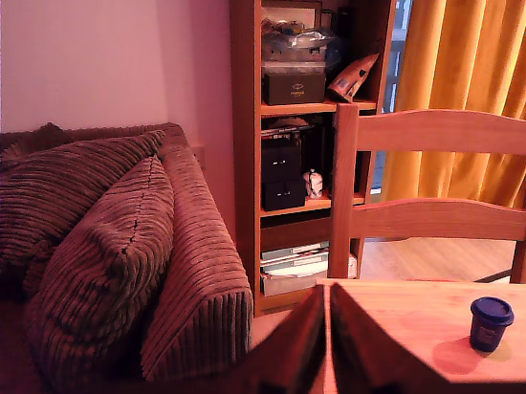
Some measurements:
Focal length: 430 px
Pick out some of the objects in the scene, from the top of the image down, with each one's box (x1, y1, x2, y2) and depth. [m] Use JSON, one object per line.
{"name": "black box", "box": [263, 73, 325, 105], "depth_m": 1.184}
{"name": "brown corduroy cushion", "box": [0, 122, 74, 162], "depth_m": 1.117}
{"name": "brown corduroy cushion", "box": [0, 131, 164, 296], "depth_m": 0.920}
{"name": "black box", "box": [261, 139, 301, 184], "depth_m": 1.274}
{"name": "brown corduroy cushion", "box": [141, 147, 252, 381], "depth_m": 0.664}
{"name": "brown corduroy cushion", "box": [26, 157, 173, 393], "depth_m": 0.670}
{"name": "white figurine", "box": [303, 169, 323, 198], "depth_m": 1.372}
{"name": "black box", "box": [262, 177, 306, 211], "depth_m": 1.308}
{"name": "blue cup with lid", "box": [470, 296, 515, 352], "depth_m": 0.382}

